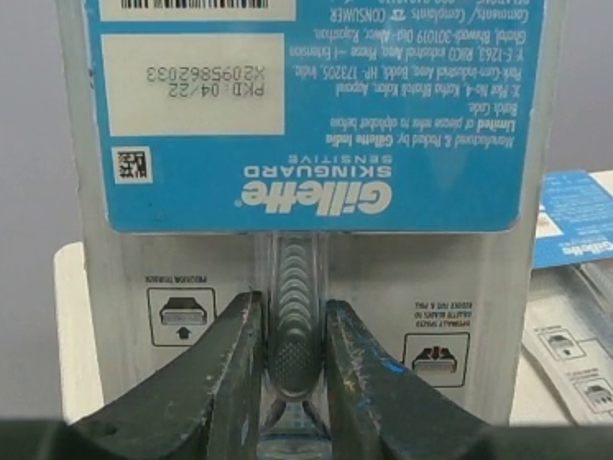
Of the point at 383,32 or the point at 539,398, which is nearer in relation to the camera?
the point at 383,32

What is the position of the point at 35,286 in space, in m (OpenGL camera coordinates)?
(-0.197, -0.041, -0.465)

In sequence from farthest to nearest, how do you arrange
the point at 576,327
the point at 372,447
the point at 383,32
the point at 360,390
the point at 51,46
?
1. the point at 51,46
2. the point at 576,327
3. the point at 383,32
4. the point at 360,390
5. the point at 372,447

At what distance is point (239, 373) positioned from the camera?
3.88 inches

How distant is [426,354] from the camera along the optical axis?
15.9 cm

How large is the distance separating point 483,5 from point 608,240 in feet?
0.758

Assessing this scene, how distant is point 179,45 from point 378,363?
7.1cm

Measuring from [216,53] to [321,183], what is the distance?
0.033m

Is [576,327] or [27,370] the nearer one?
[576,327]

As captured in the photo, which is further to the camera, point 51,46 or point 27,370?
point 27,370

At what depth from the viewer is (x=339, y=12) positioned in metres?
0.123

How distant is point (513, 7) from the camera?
0.123m

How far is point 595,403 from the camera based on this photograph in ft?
0.863

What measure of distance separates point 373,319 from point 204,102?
6.7 centimetres

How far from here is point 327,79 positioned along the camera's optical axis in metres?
0.127

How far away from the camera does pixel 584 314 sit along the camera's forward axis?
304 millimetres

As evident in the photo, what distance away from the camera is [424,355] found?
0.522 ft

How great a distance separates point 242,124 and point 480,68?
48 millimetres

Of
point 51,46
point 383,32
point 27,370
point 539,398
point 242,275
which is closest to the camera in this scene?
point 383,32

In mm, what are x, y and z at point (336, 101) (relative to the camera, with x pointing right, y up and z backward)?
(6, 25, -128)

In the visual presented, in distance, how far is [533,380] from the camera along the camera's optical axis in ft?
0.891

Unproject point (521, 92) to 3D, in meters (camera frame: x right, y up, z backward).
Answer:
(0.043, 0.027, -0.128)
